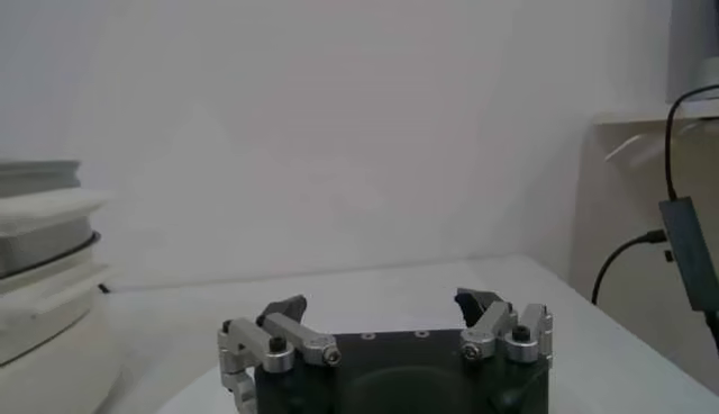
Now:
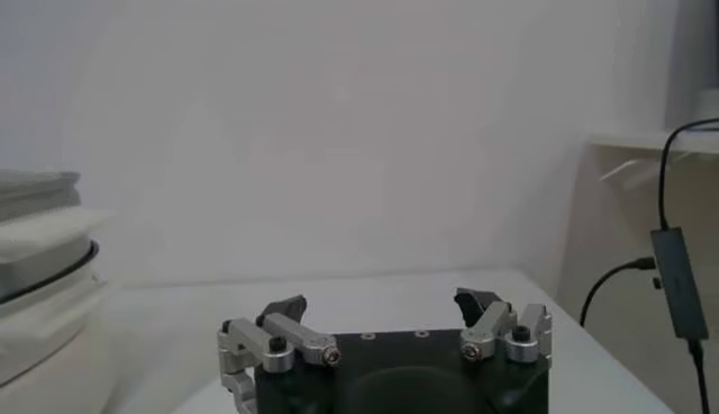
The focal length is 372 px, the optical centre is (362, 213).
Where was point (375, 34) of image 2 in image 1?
[371, 23]
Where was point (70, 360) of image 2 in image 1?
[72, 344]
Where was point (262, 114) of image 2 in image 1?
[261, 107]
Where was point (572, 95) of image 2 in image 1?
[571, 75]
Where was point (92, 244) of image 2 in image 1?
[94, 233]
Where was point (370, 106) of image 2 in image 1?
[368, 95]
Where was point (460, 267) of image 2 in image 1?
[466, 255]
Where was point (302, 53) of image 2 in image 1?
[299, 45]
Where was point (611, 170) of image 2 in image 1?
[615, 149]
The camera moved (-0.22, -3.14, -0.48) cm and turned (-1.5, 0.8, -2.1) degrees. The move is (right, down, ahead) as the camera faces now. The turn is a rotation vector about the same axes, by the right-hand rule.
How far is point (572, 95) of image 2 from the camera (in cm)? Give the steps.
Match in image 1: (571, 75)
Lens distortion: small
Corrected for the turn = (571, 75) rotated by (1.5, -0.8, 2.1) degrees = (571, 73)
Disparity in y = 73 − 95 = -22 px
Pixels from centre = 73 − 213 = -140 px
Depth = (focal length × move down − pixels from centre × move ahead) ÷ disparity = (372 × (-3.14) − (-140) × (-0.48)) ÷ (-22) = (-1168.08 − 67.2) ÷ (-22) = -1235.28 ÷ (-22) = 56.1 cm
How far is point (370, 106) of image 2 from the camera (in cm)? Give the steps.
Match in image 1: (368, 95)
Lens distortion: small
Corrected for the turn = (368, 95) rotated by (1.5, -0.8, 2.1) degrees = (367, 84)
Disparity in y = 84 − 106 = -22 px
Pixels from centre = 84 − 213 = -129 px
Depth = (focal length × move down − pixels from centre × move ahead) ÷ disparity = (372 × (-3.14) − (-129) × (-0.48)) ÷ (-22) = (-1168.08 − 61.92) ÷ (-22) = -1230 ÷ (-22) = 55.9 cm
